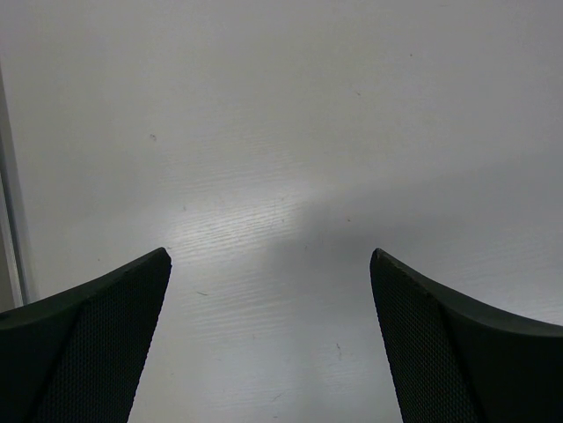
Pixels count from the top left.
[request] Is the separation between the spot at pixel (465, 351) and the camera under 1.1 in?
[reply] No.
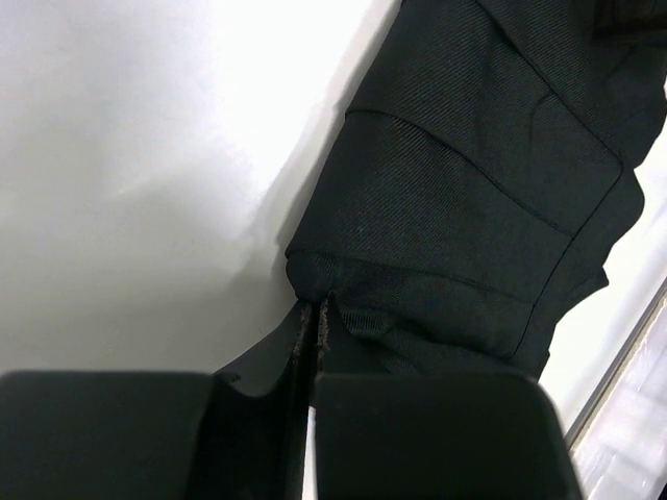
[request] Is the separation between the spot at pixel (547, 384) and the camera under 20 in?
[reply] Yes.
